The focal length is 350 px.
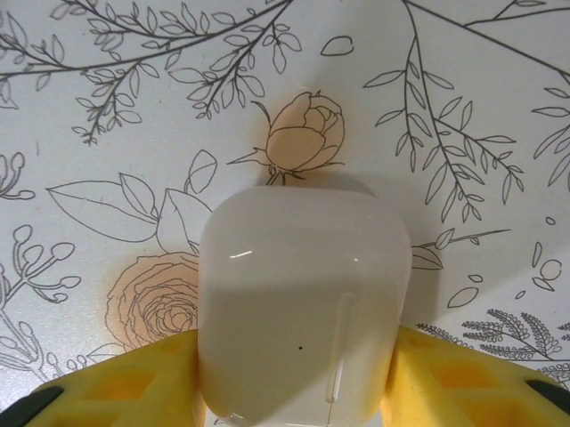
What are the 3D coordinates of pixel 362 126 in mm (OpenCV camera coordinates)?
(17, -19, 78)

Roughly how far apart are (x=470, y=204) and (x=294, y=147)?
4.5cm

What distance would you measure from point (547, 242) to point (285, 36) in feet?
0.268

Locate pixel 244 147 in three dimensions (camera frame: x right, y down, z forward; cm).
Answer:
(-1.0, -1.5, 7.9)

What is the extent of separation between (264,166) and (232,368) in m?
0.045

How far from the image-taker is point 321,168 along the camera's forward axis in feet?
0.264

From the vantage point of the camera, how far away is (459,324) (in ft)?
0.309

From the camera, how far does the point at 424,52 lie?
0.074 m

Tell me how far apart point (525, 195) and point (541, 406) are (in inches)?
1.91

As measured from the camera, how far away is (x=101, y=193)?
8.1 cm

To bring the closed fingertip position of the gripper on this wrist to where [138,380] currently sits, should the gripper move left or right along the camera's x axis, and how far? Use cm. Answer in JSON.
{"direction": "left", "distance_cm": 3.2}

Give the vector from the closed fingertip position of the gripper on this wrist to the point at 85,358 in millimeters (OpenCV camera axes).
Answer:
(-56, 4, 1)

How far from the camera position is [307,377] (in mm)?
73

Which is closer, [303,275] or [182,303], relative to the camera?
[303,275]

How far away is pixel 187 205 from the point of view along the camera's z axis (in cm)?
8.2

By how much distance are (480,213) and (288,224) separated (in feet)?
0.165

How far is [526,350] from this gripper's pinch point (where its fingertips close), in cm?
6.7

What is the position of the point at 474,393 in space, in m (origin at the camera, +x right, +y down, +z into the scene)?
(0.032, 0.031, 0.060)

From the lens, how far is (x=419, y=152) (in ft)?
0.263

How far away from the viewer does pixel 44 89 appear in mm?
74

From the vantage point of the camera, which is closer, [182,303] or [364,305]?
[364,305]

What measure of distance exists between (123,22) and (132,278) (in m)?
0.058

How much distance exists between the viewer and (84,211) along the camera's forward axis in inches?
3.22
